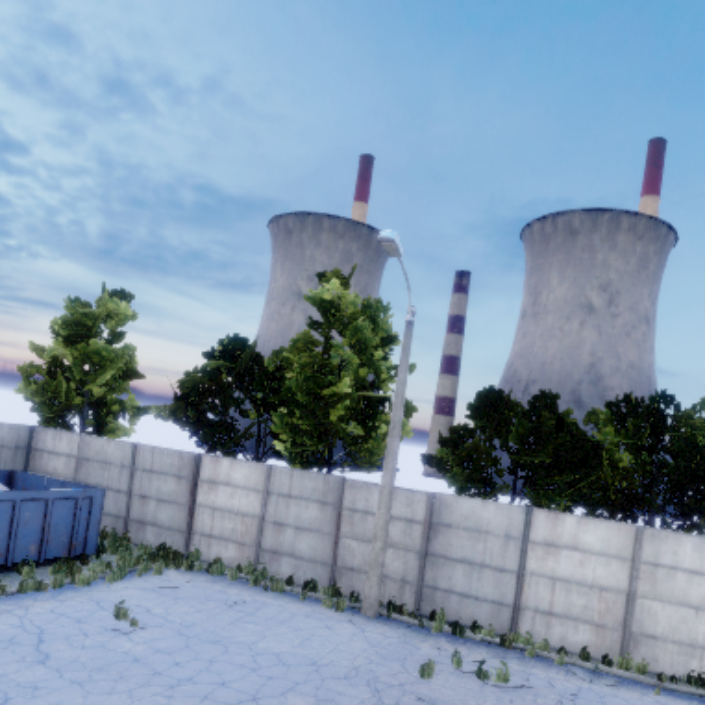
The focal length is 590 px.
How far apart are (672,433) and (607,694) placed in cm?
885

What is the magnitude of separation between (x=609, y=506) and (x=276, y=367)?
1460cm

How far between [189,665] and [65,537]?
8441 mm

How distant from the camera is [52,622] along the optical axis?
510 inches

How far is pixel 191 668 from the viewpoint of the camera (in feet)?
36.8

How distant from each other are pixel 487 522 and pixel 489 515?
0.22 metres

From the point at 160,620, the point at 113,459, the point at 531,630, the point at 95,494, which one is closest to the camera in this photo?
the point at 160,620

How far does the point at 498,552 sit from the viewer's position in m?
16.0

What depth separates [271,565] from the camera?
19.1 metres

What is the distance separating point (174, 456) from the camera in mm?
21385

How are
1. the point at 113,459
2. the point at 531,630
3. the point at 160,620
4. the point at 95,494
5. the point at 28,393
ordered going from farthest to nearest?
the point at 28,393, the point at 113,459, the point at 95,494, the point at 531,630, the point at 160,620

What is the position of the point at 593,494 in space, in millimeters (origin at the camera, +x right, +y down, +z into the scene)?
(8593, 5151, 20020)

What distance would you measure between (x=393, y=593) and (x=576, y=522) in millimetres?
5843

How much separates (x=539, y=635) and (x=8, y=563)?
1476 cm

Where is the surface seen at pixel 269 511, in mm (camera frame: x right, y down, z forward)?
(-2751, 5450, 19489)

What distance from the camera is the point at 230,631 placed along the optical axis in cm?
1357

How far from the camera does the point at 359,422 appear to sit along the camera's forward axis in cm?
2037

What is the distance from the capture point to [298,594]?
17.5 metres

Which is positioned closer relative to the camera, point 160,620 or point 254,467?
point 160,620

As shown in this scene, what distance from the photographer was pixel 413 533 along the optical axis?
17.0 metres

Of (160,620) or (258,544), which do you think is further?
(258,544)

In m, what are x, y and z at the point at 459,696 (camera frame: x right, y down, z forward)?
(2.20, 7.09, 11.13)

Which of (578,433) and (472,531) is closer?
(472,531)
